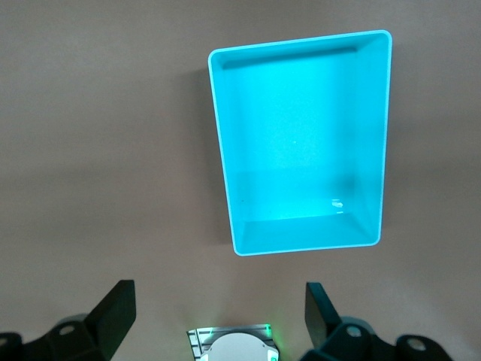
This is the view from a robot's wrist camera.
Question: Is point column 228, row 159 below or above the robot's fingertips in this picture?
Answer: In the picture, point column 228, row 159 is above the robot's fingertips.

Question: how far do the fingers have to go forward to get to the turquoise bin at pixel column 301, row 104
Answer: I'd say 0.35 m.

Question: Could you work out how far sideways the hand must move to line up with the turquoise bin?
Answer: About 0.12 m right.

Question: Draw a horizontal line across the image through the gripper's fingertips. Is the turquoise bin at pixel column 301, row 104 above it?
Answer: Yes.

